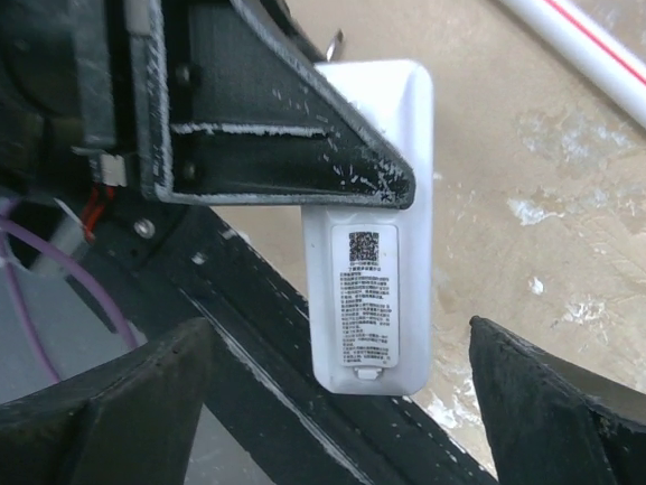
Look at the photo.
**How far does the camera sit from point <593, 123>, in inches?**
Close to 12 inches.

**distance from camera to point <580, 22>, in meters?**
It's about 0.28 meters away.

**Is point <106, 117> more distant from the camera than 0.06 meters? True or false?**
True.

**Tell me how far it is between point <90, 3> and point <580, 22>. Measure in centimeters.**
It comes to 27 centimeters.

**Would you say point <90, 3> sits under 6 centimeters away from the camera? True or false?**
False.

